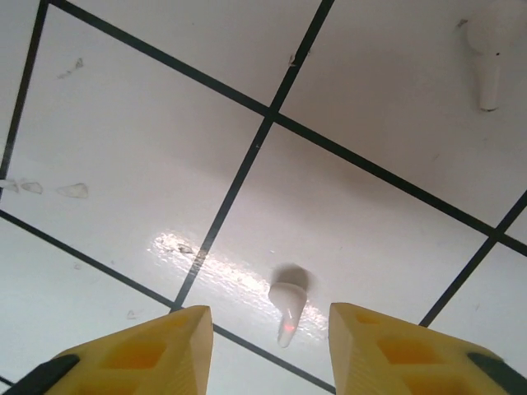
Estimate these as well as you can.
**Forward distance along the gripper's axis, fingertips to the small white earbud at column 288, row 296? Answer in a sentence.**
The small white earbud at column 288, row 296 lies ahead of the gripper tips, along the gripper axis, by 0.041 m.

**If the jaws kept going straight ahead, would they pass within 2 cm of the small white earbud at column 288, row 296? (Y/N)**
N.

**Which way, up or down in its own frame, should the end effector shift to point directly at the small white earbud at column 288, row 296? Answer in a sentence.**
In the tool frame, the vertical direction toward the small white earbud at column 288, row 296 is down.

